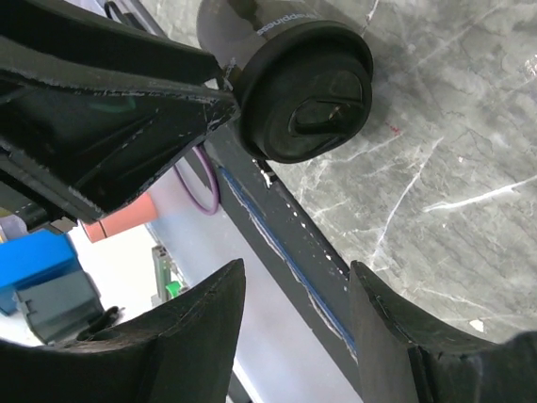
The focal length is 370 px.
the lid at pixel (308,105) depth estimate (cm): 19
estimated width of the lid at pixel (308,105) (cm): 7
